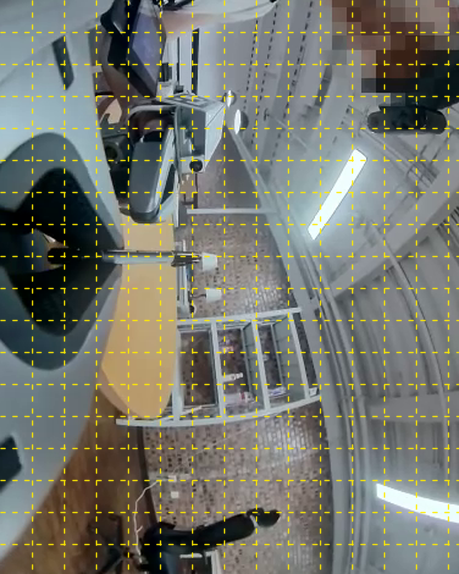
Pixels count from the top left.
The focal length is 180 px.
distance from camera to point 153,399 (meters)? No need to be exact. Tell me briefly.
0.4 metres from the camera.
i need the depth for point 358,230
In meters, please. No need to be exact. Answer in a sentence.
The camera is 2.0 metres from point 358,230.
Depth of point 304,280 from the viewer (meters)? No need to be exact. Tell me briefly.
2.9 metres from the camera.
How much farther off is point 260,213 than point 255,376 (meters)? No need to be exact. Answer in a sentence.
Depth difference is 1.4 metres.
